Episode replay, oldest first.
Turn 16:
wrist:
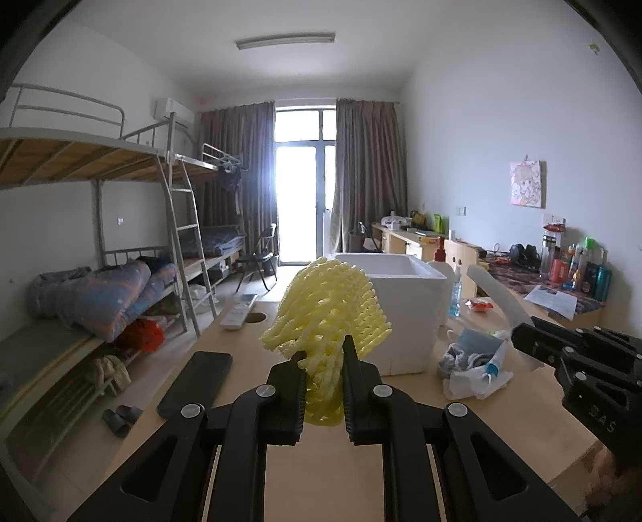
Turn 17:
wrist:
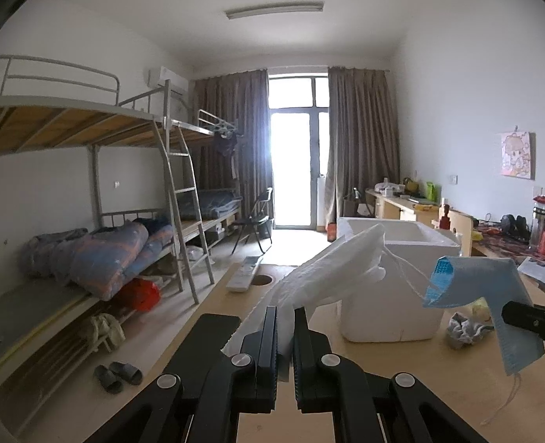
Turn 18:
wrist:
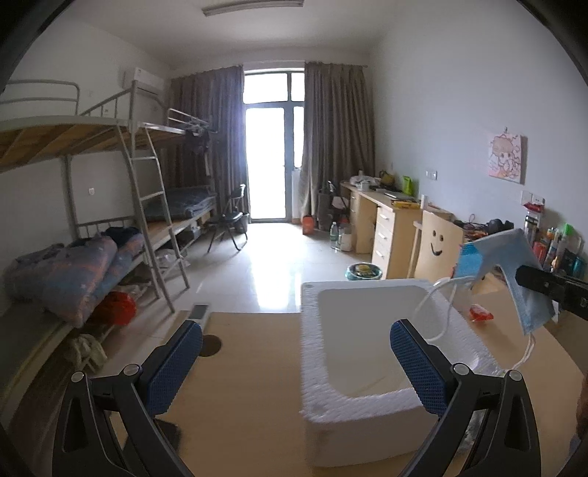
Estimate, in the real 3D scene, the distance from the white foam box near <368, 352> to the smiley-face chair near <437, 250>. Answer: 87.4 centimeters.
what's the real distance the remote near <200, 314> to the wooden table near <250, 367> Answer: 16.4 centimeters.
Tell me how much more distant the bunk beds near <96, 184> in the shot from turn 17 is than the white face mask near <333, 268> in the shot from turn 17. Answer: 182.5 centimeters.
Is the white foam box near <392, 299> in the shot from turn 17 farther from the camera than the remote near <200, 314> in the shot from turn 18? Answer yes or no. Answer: No.
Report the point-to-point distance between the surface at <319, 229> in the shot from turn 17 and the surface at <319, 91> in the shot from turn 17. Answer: 229.9 centimeters.
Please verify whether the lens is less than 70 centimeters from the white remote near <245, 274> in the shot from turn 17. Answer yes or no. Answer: Yes.
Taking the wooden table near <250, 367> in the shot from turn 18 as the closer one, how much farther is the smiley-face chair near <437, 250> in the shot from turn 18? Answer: 59.0 centimeters.
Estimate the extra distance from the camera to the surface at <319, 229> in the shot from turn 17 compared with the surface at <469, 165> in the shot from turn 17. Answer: 236.1 centimeters.
